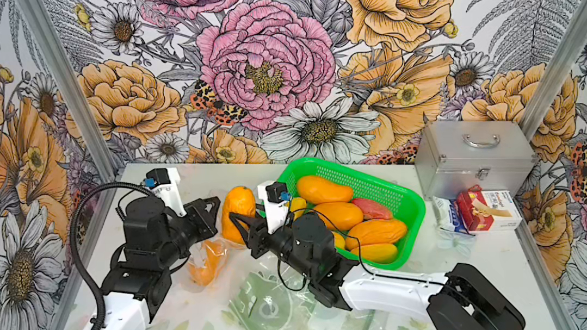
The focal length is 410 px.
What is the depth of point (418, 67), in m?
1.022
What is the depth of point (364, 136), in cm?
119.0
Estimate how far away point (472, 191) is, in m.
1.128
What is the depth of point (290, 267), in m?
0.754
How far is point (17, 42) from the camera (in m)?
0.857
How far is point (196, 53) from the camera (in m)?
0.995
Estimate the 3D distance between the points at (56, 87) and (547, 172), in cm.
125.6
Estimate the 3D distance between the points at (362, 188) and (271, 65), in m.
0.396
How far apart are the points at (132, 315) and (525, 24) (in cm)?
101.4
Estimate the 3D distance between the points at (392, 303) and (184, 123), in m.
0.795
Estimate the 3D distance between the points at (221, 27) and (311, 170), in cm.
41.9
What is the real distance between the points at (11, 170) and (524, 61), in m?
1.186
